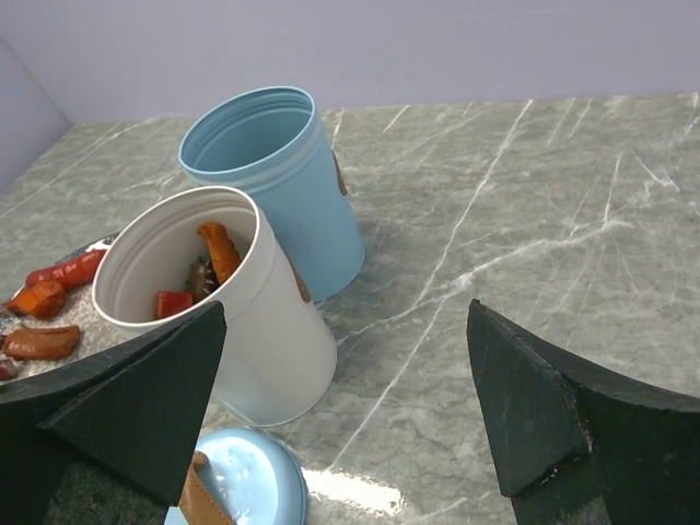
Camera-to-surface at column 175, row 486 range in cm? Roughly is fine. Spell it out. Eleven centimetres.
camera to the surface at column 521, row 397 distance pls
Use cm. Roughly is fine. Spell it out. Ten centimetres.
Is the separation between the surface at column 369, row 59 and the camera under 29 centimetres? No.
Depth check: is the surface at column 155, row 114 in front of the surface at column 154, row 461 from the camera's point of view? No.
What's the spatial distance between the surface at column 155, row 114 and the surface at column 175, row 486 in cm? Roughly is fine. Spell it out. Seventy-four centimetres.
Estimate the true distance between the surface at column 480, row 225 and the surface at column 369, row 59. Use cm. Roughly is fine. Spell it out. Twenty-seven centimetres.
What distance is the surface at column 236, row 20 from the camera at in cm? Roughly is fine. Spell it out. Fifty-five centimetres.
